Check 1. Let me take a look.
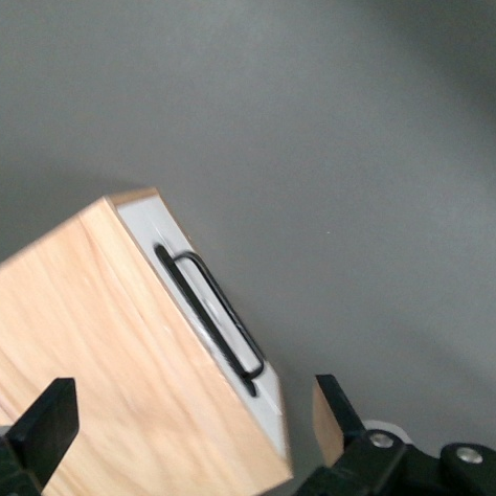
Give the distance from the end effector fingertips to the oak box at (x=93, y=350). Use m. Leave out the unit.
0.276

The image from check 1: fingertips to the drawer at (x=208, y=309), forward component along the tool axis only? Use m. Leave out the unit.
0.314

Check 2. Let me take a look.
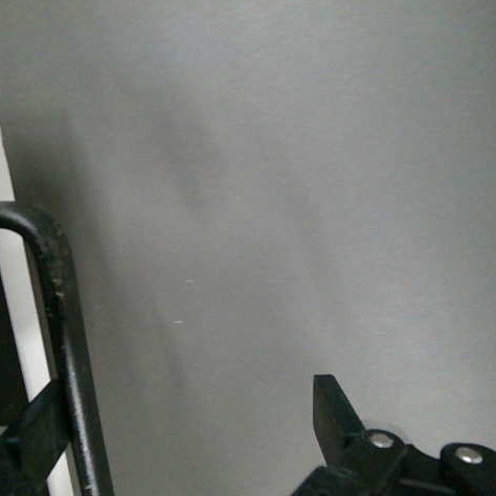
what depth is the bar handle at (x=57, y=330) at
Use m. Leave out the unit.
0.127

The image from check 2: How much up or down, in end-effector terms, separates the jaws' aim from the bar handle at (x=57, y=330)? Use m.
up: 0.040

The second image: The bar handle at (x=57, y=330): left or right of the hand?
left

